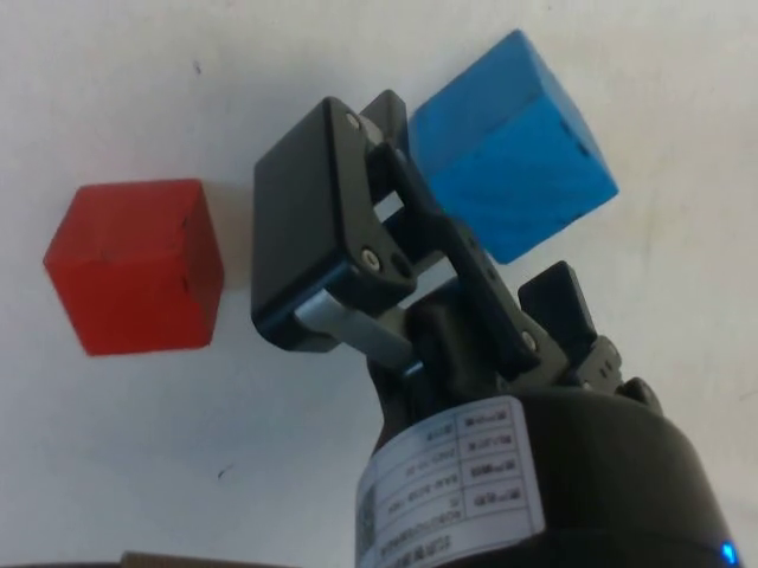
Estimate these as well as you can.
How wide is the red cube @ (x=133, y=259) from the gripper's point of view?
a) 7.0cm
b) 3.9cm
a
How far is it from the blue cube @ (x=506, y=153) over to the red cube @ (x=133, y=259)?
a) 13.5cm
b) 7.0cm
a
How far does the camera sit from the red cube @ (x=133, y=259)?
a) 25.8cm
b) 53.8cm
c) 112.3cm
a
